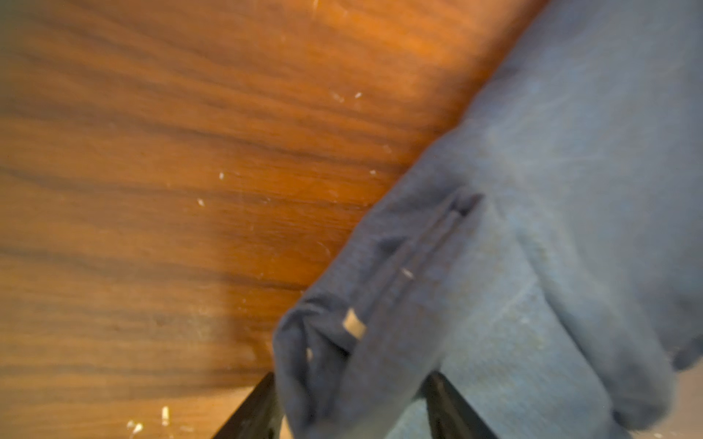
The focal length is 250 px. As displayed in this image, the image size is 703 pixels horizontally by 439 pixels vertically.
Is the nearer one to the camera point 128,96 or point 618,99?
point 128,96

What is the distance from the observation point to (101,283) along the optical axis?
7.5cm

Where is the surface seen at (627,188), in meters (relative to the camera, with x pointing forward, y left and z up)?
(0.098, -0.111, 0.015)

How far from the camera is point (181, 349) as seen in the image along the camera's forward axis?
87mm

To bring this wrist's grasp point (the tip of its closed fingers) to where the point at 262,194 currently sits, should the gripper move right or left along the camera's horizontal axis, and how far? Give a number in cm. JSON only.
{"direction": "left", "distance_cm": 2.9}

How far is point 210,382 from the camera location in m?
0.094

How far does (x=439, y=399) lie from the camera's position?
0.252 ft

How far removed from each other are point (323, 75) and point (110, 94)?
0.185 ft

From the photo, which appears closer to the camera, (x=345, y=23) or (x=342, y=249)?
(x=345, y=23)

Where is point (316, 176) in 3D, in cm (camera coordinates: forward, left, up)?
(8.3, 1.2, 1.6)

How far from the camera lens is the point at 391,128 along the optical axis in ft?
0.276

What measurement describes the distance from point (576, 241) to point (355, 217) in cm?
8.7

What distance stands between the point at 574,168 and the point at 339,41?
93 millimetres

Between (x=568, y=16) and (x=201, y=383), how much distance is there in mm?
177

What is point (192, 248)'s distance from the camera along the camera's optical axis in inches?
3.12

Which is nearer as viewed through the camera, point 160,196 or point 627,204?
point 160,196

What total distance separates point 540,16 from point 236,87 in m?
0.100

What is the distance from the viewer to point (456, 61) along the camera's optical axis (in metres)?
0.081

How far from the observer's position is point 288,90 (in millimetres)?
74

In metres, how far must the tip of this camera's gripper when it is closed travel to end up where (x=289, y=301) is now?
0.034

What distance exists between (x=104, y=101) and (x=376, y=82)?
75 mm

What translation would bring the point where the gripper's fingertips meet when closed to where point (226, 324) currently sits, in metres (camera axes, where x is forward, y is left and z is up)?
(-0.006, 0.045, 0.018)

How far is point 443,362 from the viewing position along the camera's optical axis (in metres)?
0.102

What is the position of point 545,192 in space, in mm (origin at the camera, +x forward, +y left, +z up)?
(89, -70, 12)
